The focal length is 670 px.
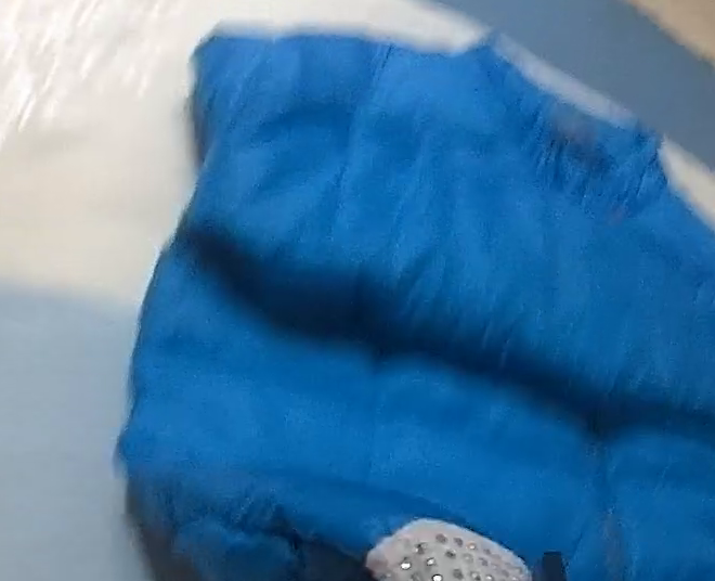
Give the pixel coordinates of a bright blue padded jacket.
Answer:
(458, 315)

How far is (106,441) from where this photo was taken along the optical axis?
0.839 ft

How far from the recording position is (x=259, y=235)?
11.18 inches

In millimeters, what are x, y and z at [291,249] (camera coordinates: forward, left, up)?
(286, 28, 18)

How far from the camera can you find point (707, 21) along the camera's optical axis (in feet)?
2.99

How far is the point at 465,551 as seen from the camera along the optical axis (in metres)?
0.11

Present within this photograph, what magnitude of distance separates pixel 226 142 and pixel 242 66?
0.06 metres

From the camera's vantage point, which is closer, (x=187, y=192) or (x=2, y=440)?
(x=2, y=440)

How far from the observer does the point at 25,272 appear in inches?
10.94

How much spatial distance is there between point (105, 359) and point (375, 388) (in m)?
0.12

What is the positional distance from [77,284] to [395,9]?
0.34 metres

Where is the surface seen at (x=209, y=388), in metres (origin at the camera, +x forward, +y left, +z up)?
(0.269, 0.062, -0.038)

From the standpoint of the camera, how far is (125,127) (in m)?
0.34

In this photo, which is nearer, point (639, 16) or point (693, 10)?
point (639, 16)

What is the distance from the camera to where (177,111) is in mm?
358

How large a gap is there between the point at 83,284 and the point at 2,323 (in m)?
0.04

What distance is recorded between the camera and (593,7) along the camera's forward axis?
68.6 cm

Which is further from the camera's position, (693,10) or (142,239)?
(693,10)
